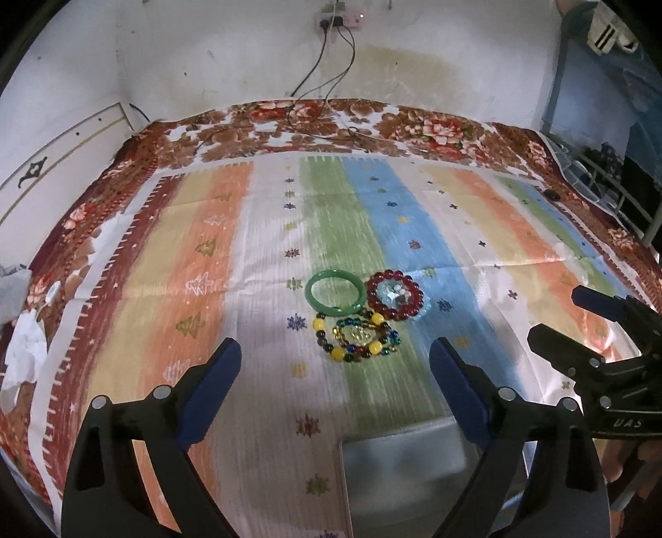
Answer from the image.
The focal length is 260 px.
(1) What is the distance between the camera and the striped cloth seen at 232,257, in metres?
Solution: 0.343 m
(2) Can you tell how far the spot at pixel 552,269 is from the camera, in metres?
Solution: 0.379 m
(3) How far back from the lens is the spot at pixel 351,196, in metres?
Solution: 0.475 m
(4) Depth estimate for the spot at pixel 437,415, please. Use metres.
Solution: 0.212 m
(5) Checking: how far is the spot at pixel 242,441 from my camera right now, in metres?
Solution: 0.180 m
